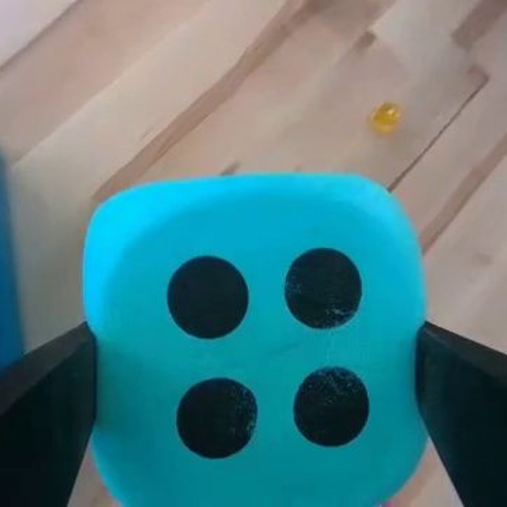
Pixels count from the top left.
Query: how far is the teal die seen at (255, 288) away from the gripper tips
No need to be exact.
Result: Around 2 centimetres.
